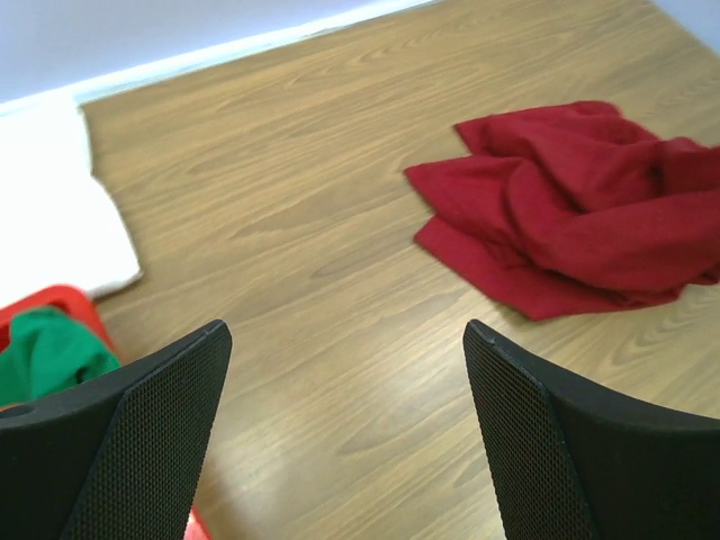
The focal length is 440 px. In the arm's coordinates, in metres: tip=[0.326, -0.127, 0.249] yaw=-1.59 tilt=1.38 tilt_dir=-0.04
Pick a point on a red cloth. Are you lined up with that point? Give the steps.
Red cloth: pixel (615, 230)
Spot straight below the gripper: (329, 438)
Error right in the picture ≈ 0.233 m
Error up in the picture ≈ 0.154 m
Picture right, in the arm's axes = (cos(yaw), sin(yaw)) = (cos(-1.59), sin(-1.59)) = (-0.019, -1.000)
Picture up, in the arm's axes = (-sin(yaw), cos(yaw)) = (1.000, -0.019)
Move = error right × picture right + error up × picture up = 0.233 × (-0.019, -1.000) + 0.154 × (1.000, -0.019) = (0.150, -0.236) m
New position = tip + move = (0.326, -0.127) + (0.150, -0.236) = (0.476, -0.363) m
Distance to move = √(0.150² + (-0.236)²) = 0.280 m
Lined up (within 0.02 m)? 0.280 ≥ 0.02, so no
